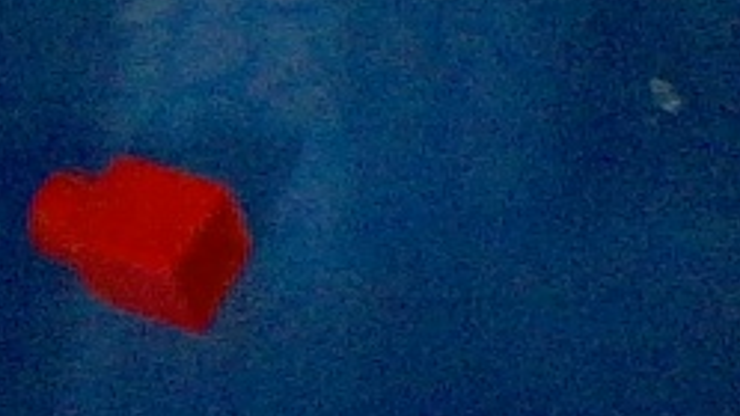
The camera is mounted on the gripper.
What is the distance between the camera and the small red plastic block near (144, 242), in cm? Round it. Roughly 32 cm.
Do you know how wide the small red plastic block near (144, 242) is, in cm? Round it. Roughly 4 cm.
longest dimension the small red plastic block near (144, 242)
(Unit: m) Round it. Roughly 0.06 m.
